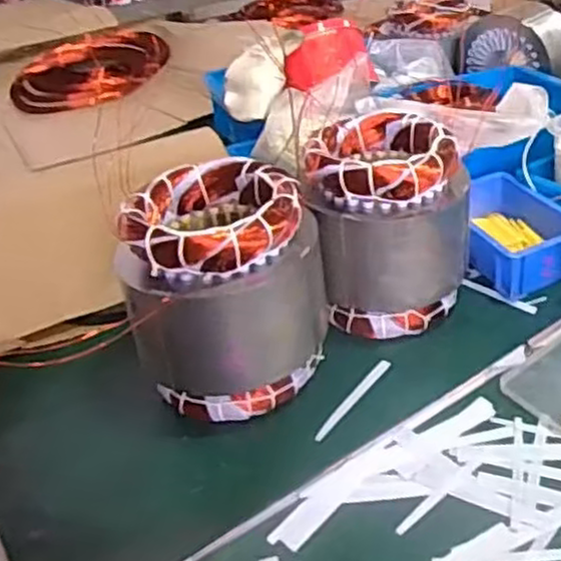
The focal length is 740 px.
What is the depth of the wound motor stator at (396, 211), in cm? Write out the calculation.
Edges: (382, 109), (382, 340)
Real size ≈ 20.8 cm
Size in the image = 340 − 109 = 231 px
Depth = focal length × real size / size in the image = 740 × 20.8 / 231 = 66.6 cm
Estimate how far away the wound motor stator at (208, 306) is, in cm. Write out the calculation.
Edges: (220, 158), (220, 424)
Real size ≈ 21.3 cm
Size in the image = 424 − 158 = 266 px
Depth = focal length × real size / size in the image = 740 × 21.3 / 266 = 59.3 cm
